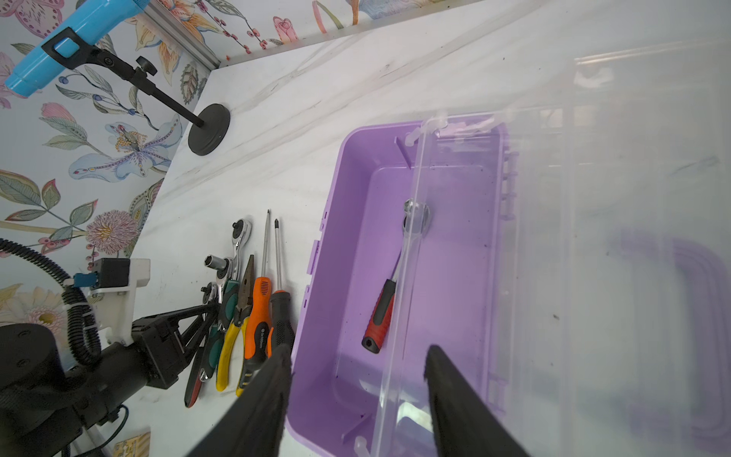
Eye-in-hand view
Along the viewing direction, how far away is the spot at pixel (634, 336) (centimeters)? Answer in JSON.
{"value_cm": 18.6}
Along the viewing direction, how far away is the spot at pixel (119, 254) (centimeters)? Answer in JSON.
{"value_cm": 58.3}
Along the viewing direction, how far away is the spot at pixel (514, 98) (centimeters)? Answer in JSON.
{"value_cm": 27.9}
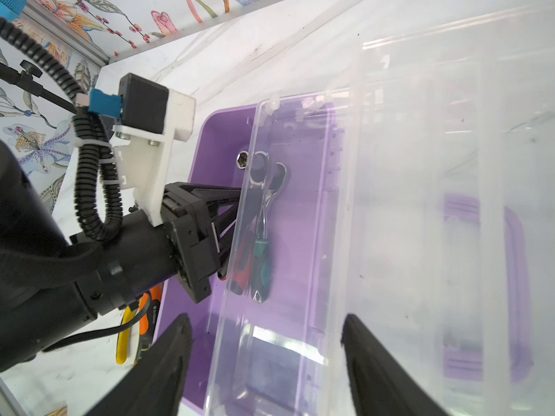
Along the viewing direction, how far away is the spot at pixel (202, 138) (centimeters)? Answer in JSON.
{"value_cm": 27.8}
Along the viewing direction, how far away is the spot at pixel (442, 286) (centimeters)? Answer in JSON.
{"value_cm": 20.5}
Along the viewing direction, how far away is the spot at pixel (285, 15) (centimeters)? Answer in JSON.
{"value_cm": 34.4}
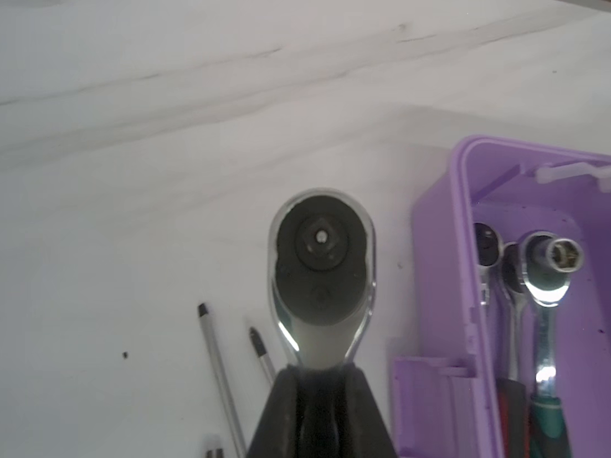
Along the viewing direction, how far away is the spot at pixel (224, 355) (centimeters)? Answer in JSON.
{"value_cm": 22.2}
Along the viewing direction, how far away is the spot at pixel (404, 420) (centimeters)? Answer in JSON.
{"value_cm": 22.0}
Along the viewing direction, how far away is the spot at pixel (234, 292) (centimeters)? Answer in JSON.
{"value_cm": 23.2}
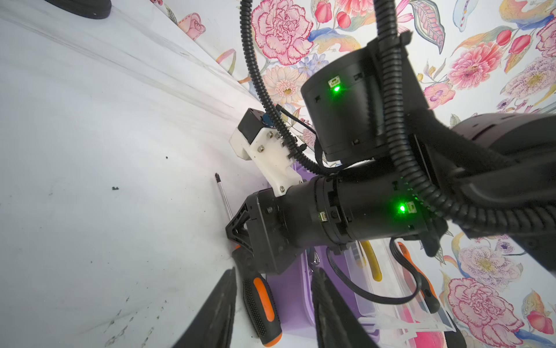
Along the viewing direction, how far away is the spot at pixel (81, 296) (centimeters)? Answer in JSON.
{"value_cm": 13.7}
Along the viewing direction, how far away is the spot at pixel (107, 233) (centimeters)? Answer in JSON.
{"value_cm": 16.5}
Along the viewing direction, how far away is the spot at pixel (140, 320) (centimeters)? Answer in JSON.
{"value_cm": 15.2}
